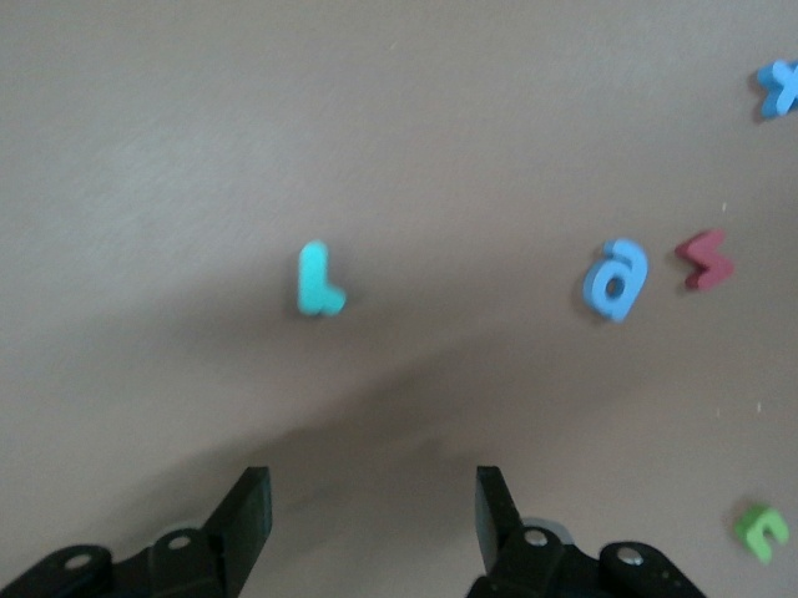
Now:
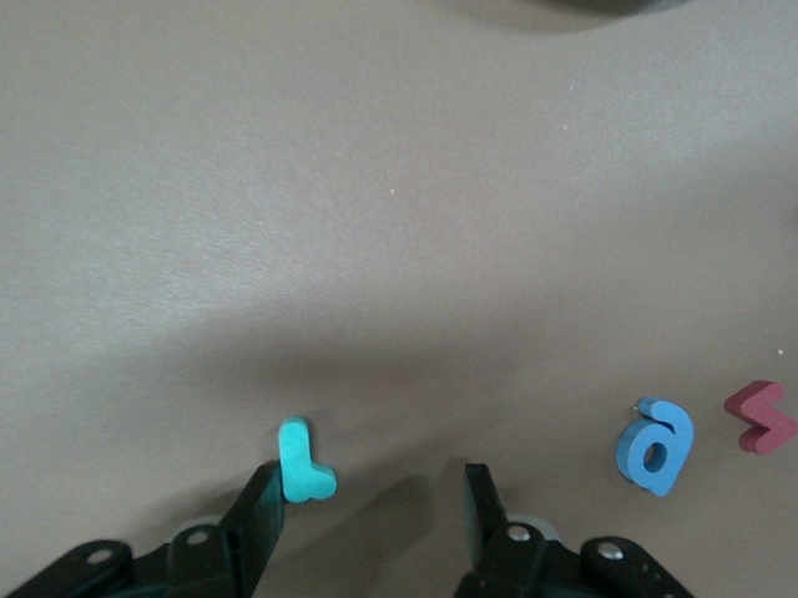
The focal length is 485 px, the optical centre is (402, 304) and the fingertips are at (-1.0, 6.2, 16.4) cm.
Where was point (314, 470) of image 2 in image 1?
[328, 287]
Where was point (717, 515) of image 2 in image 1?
[664, 340]
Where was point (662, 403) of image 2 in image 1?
[622, 242]
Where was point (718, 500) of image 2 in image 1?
[665, 328]
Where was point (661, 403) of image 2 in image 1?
[621, 242]
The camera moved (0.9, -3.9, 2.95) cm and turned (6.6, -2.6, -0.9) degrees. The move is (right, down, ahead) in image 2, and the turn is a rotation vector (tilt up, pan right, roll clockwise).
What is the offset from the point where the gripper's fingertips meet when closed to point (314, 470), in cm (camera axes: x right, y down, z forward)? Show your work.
Same point in image 1: (328, 287)
Lens distortion: small
Without the rotation = (328, 287) rotated by (-6.6, 2.6, 0.9) degrees = (350, 342)
Shift in y = 342 - 470 = -128 px
Pixels from centre = 342 - 304 = 38 px
Depth = (focal length * move down - pixels from centre * move ahead) / shift = (485 * (-3.9) - 38 * 2.95) / (-128) = (-1891.5 - 112.1) / (-128) = -2003.6 / (-128) = 15.7 cm
Right of the camera = (x - centre x) * depth / focal length = (314 - 402) * 15.7 / 485 = -2.8 cm
Down from the camera = (y - centre y) * depth / focal length = (470 - 304) * 15.7 / 485 = 5.4 cm
Offset = (right, down, depth) - fingertips = (-2.8, 5.4, 15.7) - (-1.0, 6.2, 16.4) = (-1.8, -0.8, -0.7) cm
Between the fingers? yes
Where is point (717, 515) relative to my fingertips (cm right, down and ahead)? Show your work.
Same point in image 1: (664, 340)
Lens distortion: small
Without the rotation = (664, 340) rotated by (-6.6, 2.6, 0.9) degrees = (697, 403)
Shift in y = 403 - 515 = -112 px
Pixels from centre = 403 - 304 = 99 px
Depth = (focal length * move down - pixels from centre * move ahead) / shift = (485 * (-3.9) - 99 * 2.95) / (-112) = (-1891.5 - 292.05) / (-112) = -2183.55 / (-112) = 19.5 cm
Right of the camera ≈ 12.8 cm
Down from the camera ≈ 8.6 cm
Offset = (right, down, depth) - fingertips = (12.8, 8.6, 19.5) - (-1.0, 6.2, 16.4) = (13.8, 2.4, 3.1) cm
Between the fingers? no
